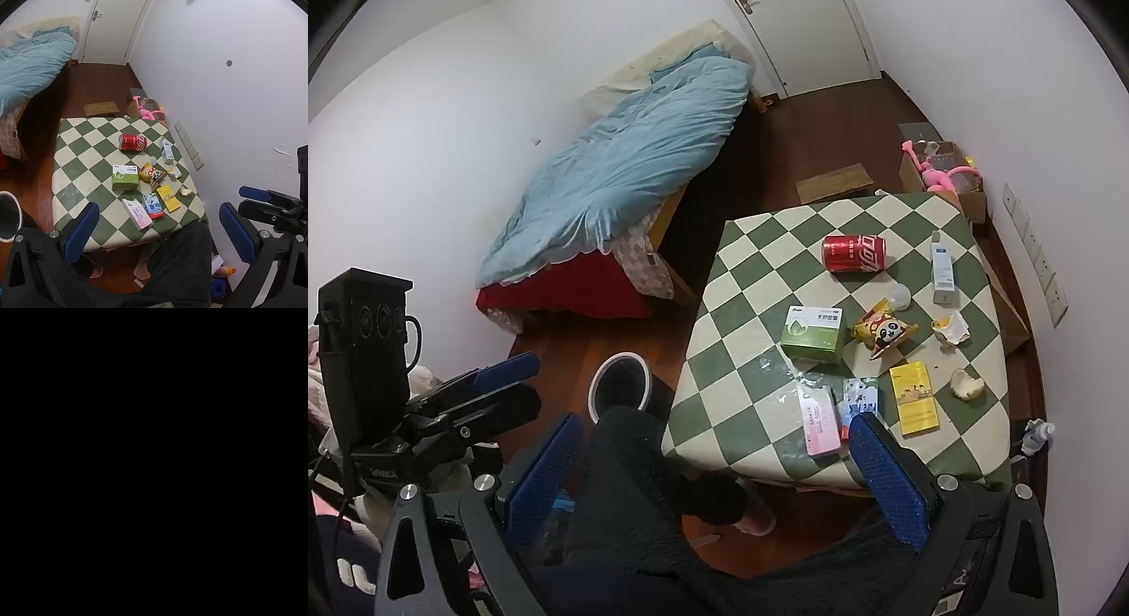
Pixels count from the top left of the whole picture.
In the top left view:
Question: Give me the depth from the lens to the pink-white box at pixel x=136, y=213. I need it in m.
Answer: about 0.427 metres

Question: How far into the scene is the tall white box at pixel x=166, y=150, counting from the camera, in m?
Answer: about 0.635 metres

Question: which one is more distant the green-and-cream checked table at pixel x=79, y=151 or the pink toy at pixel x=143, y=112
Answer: the pink toy

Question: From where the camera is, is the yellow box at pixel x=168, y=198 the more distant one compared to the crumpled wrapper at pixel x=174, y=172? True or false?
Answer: false

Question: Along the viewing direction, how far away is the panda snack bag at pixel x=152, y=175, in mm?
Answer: about 518 millimetres

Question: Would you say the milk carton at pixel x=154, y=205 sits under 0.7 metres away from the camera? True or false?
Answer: true

